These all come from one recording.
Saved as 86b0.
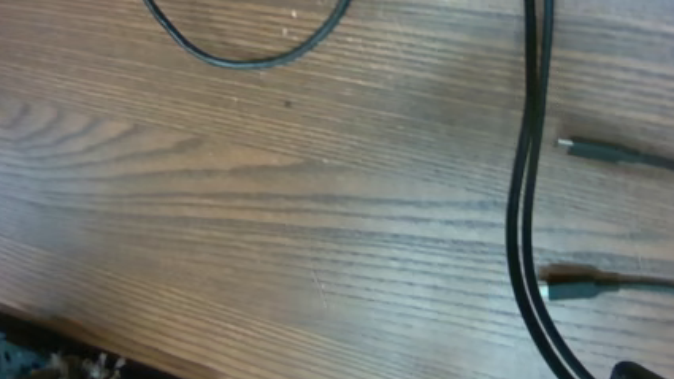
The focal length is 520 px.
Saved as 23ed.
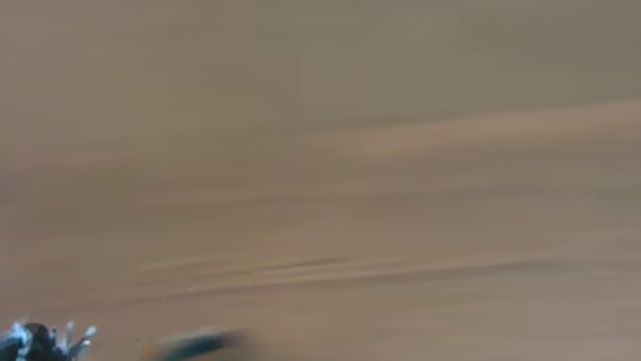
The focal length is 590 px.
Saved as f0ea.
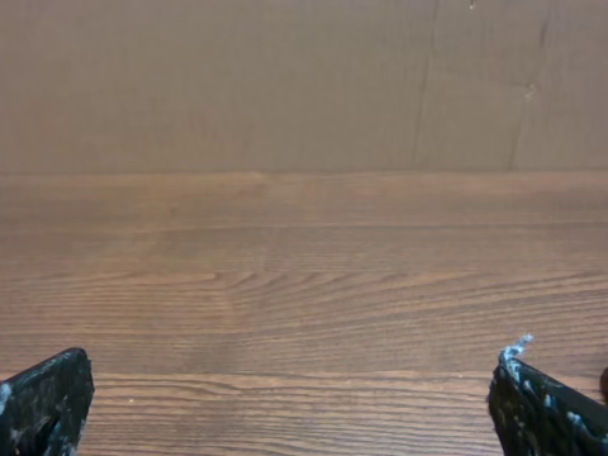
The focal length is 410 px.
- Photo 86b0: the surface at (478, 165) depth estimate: 26.0 cm
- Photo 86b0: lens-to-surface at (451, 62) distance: 24.7 cm
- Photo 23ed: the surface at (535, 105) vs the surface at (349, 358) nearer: The surface at (349, 358)
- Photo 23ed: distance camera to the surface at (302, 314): 41.4 cm
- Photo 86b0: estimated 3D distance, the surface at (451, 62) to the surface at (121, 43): 19.9 cm
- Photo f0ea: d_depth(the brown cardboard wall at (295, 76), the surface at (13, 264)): 13.6 cm
